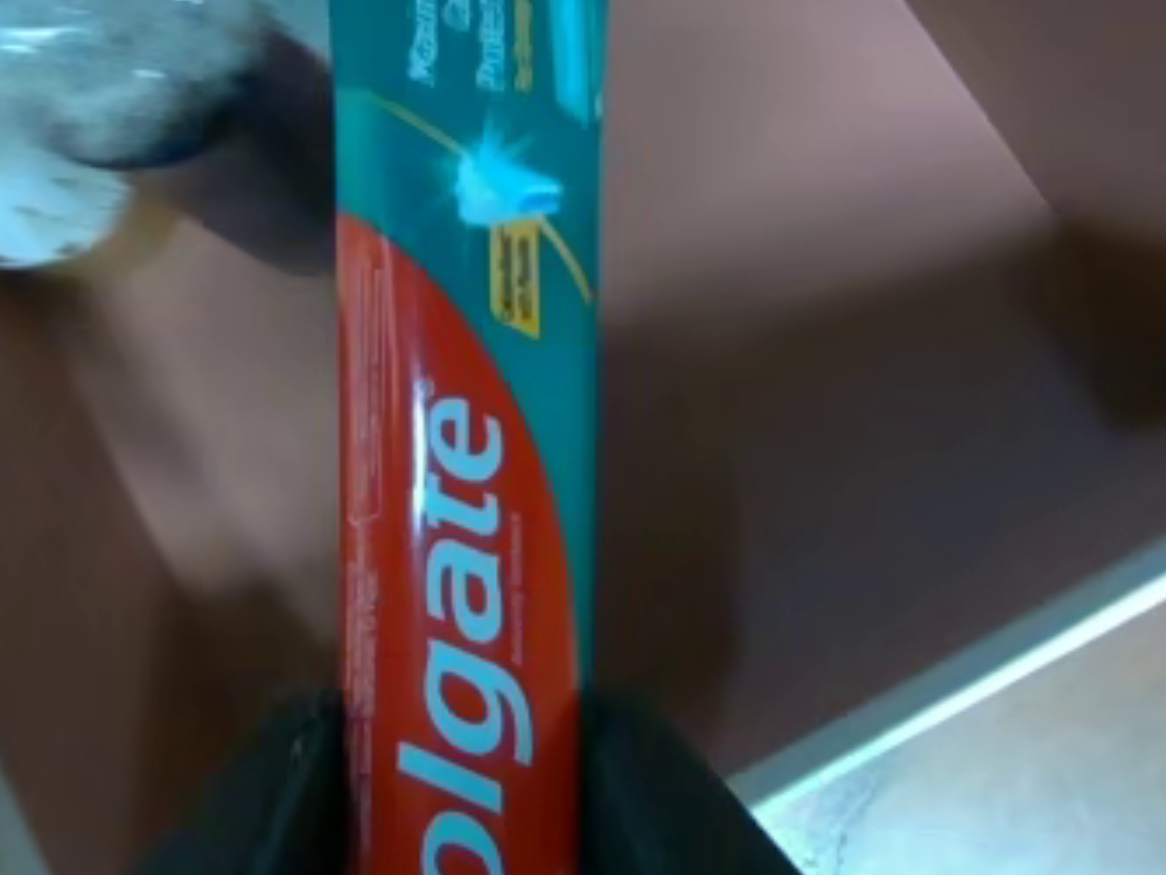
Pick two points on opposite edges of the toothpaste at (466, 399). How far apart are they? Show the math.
Actual size ≈ 1.8 cm
Opposite edges: (344, 399), (593, 399)
Size in the image = 593 - 344 = 249 px
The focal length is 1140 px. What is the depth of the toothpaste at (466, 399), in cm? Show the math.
Distance = focal length * actual size / size in the image = 1140 * 1.8 / 249 = 8.2 cm
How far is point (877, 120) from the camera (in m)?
0.22
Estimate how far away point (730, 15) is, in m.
0.23
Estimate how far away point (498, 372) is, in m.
0.08
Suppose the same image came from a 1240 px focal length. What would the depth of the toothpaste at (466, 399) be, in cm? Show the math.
Distance = focal length * actual size / size in the image = 1240 * 1.8 / 249 = 9.0 cm
